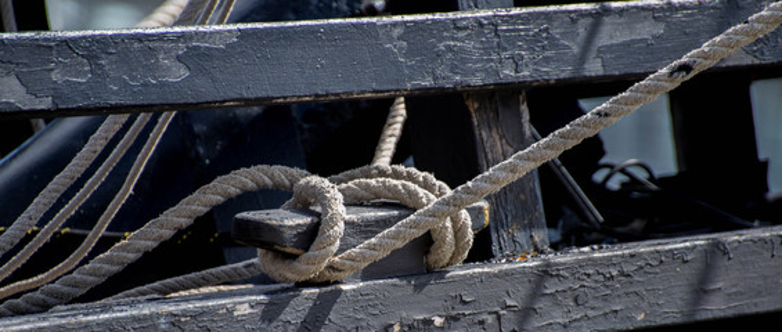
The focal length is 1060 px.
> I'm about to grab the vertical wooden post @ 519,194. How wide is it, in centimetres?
6.7cm
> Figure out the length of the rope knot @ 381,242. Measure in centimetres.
21.9cm
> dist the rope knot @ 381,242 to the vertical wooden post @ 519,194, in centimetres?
28.0cm
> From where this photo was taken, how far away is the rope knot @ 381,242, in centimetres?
107.3cm
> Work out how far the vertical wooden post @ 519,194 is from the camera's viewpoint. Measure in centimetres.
129.4cm
